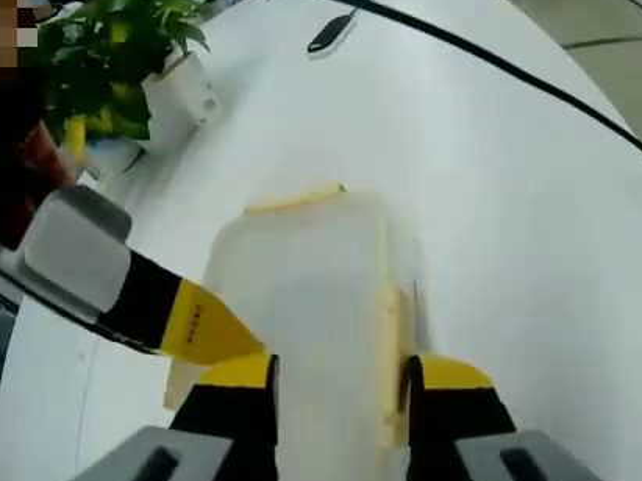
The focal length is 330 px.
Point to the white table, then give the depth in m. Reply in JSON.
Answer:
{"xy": [538, 239], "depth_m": 0.168}

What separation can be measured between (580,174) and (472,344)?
13.7 centimetres

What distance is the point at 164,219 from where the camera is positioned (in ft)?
1.277

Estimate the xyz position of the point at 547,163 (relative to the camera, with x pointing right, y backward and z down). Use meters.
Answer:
(0.159, -0.187, -0.051)

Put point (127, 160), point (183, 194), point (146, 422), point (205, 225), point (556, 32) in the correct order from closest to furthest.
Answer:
1. point (146, 422)
2. point (205, 225)
3. point (183, 194)
4. point (127, 160)
5. point (556, 32)

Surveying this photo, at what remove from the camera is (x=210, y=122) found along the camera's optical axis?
0.467 meters

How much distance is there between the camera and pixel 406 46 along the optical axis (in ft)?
1.144

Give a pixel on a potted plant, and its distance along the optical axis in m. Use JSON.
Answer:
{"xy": [124, 36], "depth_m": 0.307}

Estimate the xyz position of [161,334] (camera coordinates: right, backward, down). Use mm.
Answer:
(-51, -93, 31)

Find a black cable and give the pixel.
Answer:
[510,69]

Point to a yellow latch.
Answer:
(296,200)

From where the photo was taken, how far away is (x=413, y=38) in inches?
13.91

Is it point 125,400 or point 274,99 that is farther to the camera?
point 274,99

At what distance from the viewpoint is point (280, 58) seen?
50.9cm

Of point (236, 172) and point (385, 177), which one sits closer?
point (385, 177)

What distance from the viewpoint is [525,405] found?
0.129m

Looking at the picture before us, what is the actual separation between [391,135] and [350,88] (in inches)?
4.43

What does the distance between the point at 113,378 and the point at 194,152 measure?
1.081 feet

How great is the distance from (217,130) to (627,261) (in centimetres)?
49.7

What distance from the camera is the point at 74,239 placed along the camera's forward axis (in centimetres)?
7.2

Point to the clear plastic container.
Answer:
[311,333]

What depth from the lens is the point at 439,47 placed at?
31.7 cm
